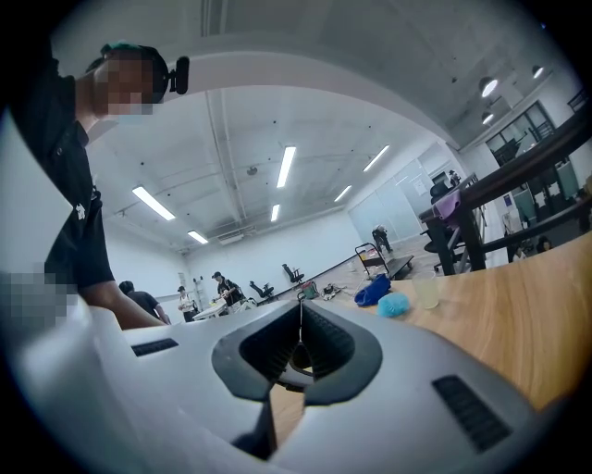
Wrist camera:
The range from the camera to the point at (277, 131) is 266 centimeters.
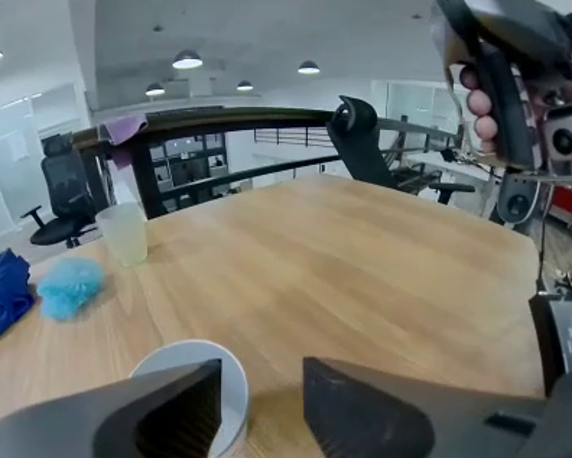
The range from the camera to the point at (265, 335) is 22 centimeters.
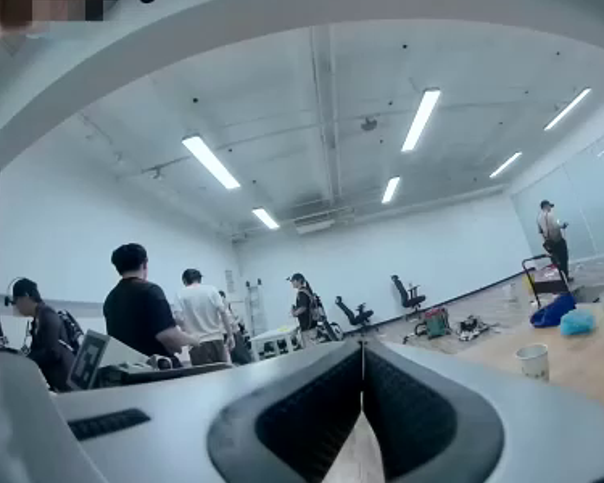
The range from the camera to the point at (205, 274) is 514 centimeters.
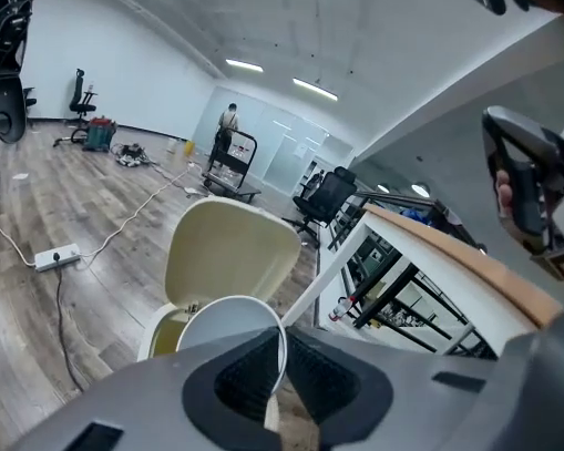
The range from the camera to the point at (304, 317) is 99 centimeters.
